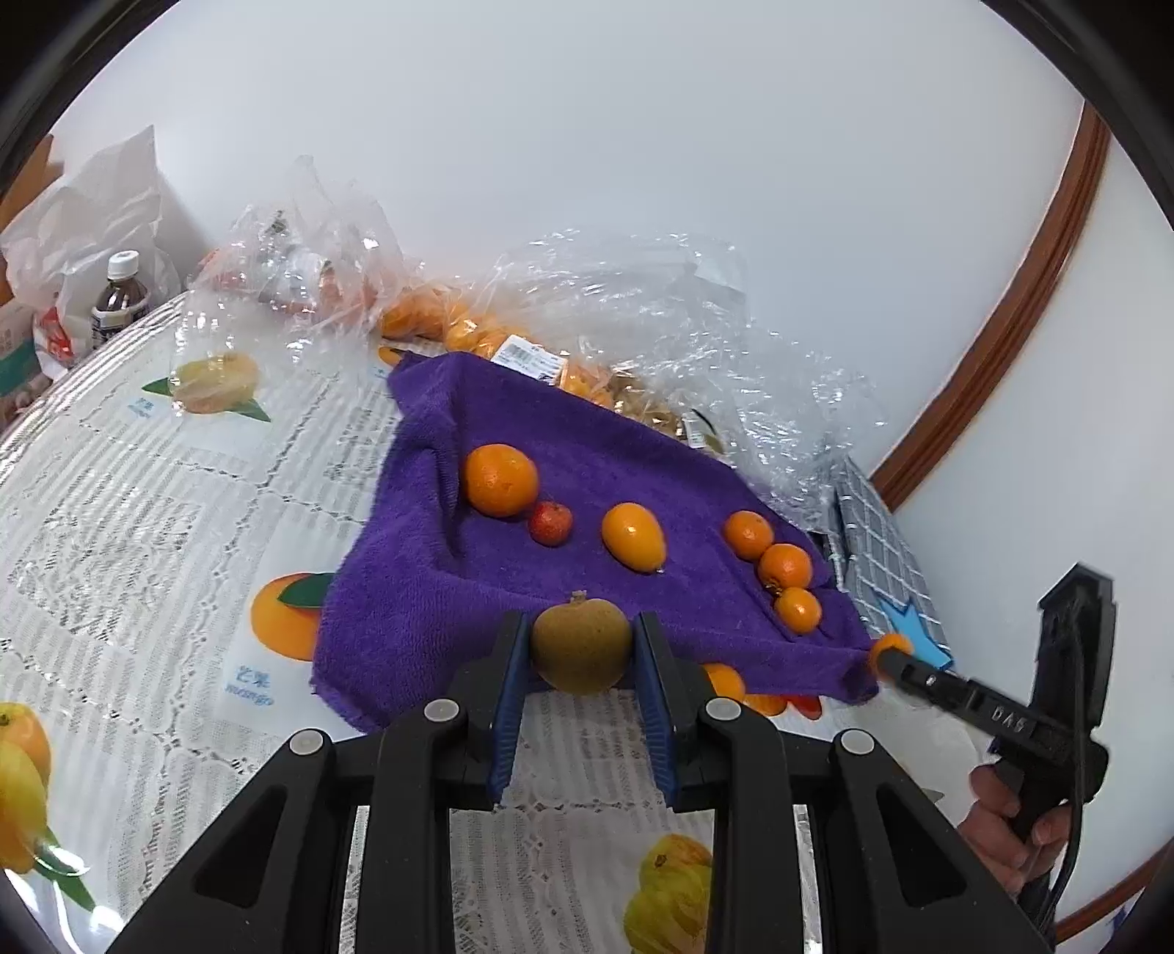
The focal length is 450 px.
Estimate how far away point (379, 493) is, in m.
0.180
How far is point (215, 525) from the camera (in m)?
0.141
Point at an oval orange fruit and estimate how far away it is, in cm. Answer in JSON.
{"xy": [748, 531], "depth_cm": 33.8}
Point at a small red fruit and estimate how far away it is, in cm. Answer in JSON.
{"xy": [552, 521], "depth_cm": 23.2}
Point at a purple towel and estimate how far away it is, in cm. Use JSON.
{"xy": [417, 597], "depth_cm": 14.1}
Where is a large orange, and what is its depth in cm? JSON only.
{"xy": [499, 475], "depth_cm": 22.1}
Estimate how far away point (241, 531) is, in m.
0.148
